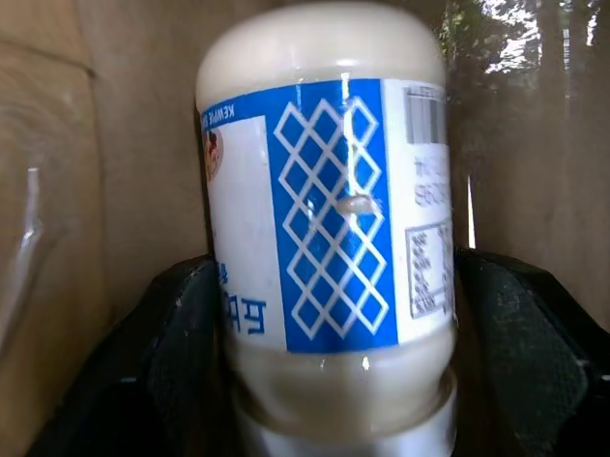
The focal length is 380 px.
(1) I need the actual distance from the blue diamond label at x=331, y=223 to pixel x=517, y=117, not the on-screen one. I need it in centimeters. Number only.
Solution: 7.2
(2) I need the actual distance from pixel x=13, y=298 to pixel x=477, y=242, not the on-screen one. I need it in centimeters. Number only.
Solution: 11.2
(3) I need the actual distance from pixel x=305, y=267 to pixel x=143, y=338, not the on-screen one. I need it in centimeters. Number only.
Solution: 3.1
